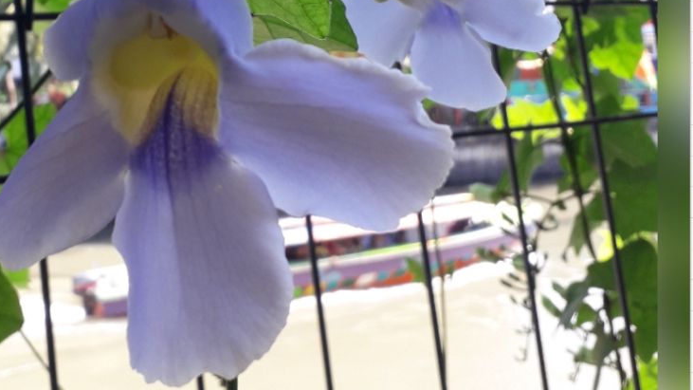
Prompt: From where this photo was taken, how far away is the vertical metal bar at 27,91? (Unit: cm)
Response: 34.4 cm

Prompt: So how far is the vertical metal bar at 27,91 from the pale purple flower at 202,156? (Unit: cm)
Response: 12.8 cm

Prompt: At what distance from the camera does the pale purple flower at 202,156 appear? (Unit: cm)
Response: 22.4 cm

